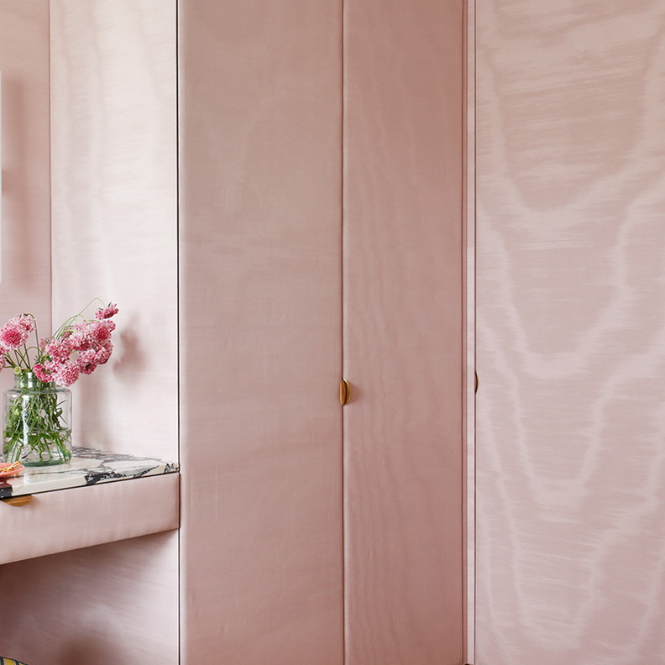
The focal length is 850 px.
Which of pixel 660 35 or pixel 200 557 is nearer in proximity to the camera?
pixel 200 557

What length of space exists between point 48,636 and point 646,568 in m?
1.57

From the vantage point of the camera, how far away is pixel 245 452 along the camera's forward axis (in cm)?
192

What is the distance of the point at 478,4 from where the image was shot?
2635mm

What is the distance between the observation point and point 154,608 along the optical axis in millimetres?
1811

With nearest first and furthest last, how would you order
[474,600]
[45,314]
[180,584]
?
[180,584] → [45,314] → [474,600]

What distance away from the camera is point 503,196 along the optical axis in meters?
2.56

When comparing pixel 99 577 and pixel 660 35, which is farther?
pixel 660 35

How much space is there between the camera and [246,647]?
191cm

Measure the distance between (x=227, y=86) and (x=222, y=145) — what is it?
0.14 meters

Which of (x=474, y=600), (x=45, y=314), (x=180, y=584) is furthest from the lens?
(x=474, y=600)

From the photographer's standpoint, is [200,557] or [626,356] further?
[626,356]

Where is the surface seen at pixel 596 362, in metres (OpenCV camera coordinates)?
(0.73, 0.08, 2.39)

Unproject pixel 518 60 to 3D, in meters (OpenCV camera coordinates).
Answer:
(0.54, -0.79, 2.54)

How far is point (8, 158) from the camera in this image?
2.03 m

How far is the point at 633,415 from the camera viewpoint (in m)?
2.33

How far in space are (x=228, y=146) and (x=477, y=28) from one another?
111 cm

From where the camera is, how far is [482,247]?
2.61m

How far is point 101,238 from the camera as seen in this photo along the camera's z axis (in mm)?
1963

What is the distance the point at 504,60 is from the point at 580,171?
43 centimetres

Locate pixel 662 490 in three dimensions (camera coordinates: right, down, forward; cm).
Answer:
(88, 42, 228)

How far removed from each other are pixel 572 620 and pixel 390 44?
1.69 m

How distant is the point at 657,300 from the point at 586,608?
0.88m
